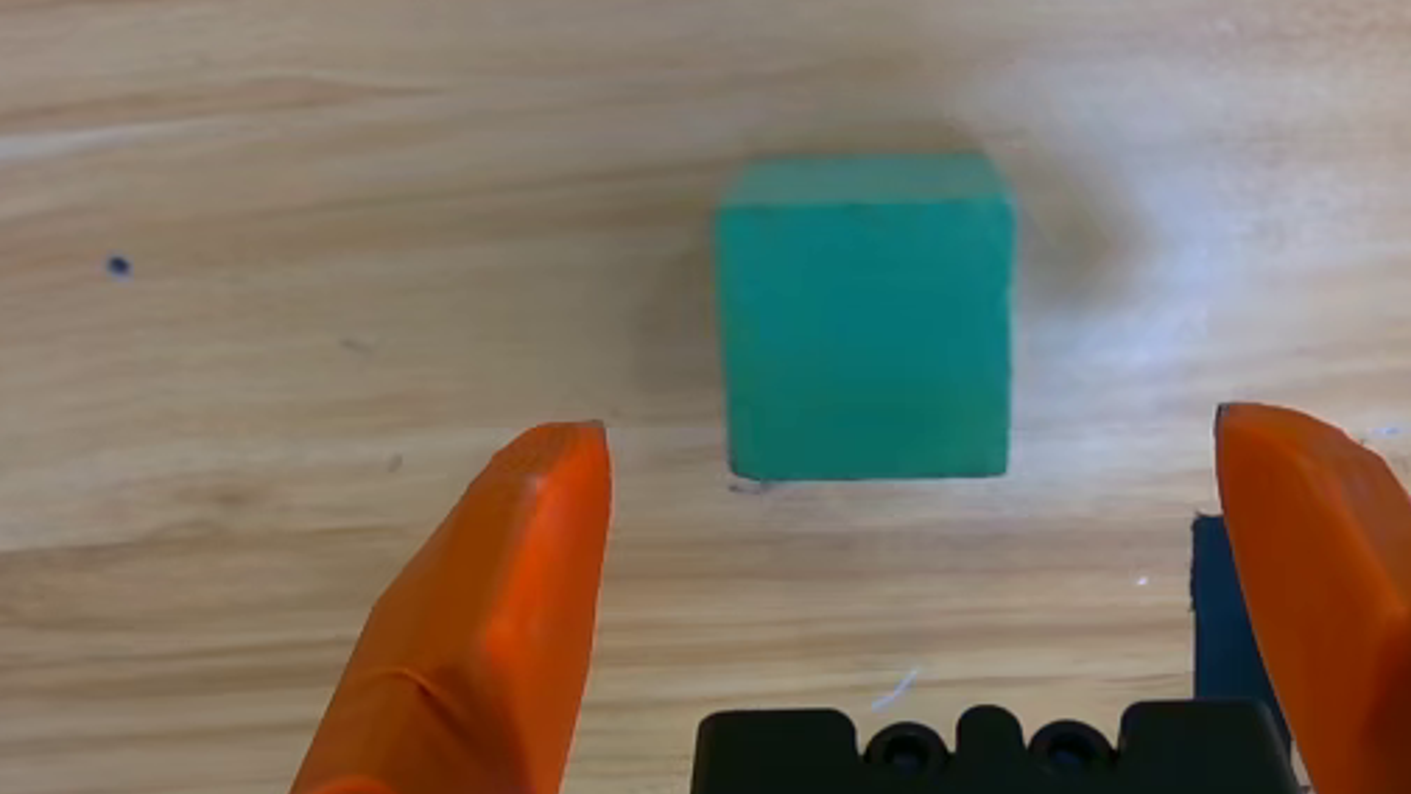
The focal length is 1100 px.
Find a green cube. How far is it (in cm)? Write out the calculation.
Pixel: (867, 311)
Endpoints: (719, 318), (1010, 318)
Size in the image = 1010 - 719 = 291 px
True size ≈ 4.0 cm
Depth = focal length * true size / size in the image = 1100 * 4.0 / 291 = 15.1 cm
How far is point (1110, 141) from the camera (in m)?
0.180
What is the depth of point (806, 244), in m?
0.147
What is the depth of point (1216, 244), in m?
0.186
